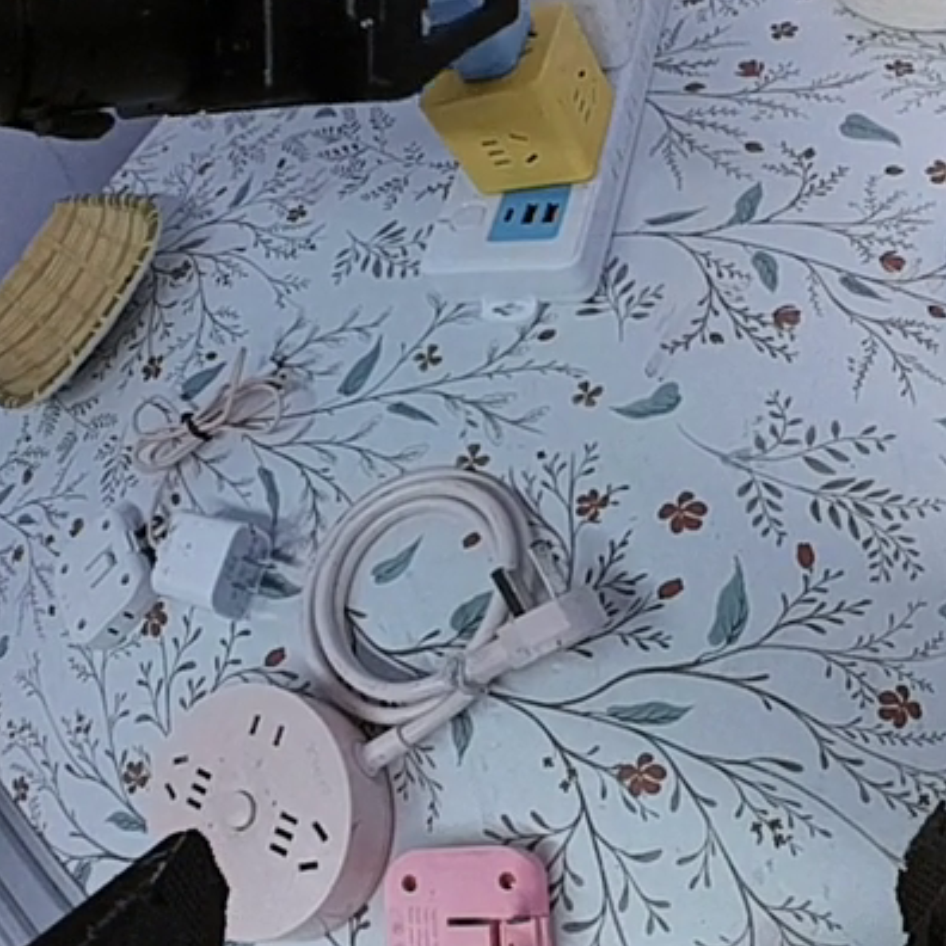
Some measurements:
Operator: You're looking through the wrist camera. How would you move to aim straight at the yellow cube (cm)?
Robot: left 1.1 centimeters, up 7.8 centimeters
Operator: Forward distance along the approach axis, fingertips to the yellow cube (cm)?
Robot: about 28.4 centimeters
